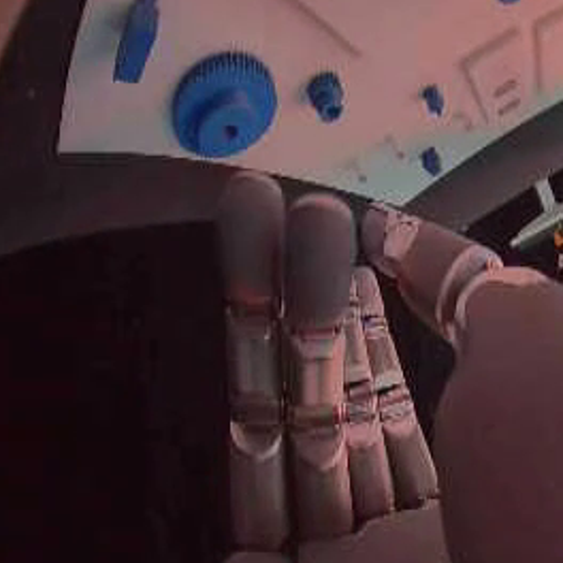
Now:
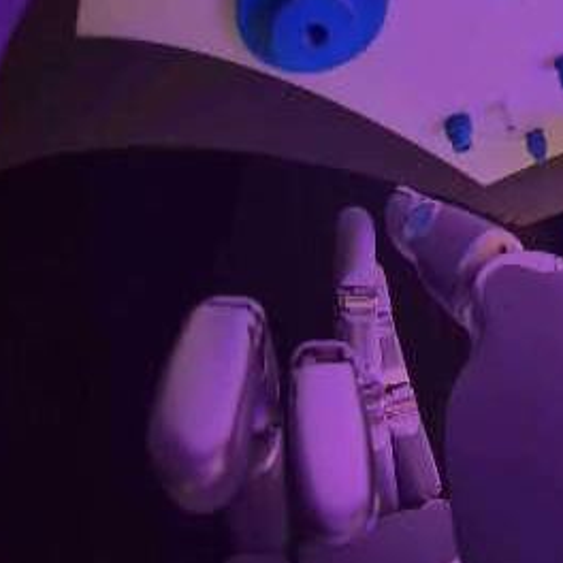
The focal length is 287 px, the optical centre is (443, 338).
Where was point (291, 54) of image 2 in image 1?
[215, 147]
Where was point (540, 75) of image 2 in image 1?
[412, 108]
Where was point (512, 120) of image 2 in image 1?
[399, 149]
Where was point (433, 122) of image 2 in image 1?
[339, 167]
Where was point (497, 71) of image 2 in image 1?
[377, 116]
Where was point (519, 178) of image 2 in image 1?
[430, 193]
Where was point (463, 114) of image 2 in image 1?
[358, 155]
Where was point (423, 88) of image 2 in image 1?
[321, 144]
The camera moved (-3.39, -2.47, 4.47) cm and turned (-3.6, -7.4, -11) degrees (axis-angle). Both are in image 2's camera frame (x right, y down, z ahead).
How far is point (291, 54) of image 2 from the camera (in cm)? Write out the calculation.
Match in image 1: (215, 147)
Lens distortion: too large to triangulate
Depth by eye: about 8.4 cm
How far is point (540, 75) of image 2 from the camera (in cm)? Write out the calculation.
Match in image 1: (412, 108)
Lens distortion: too large to triangulate
Depth by eye: about 16.3 cm
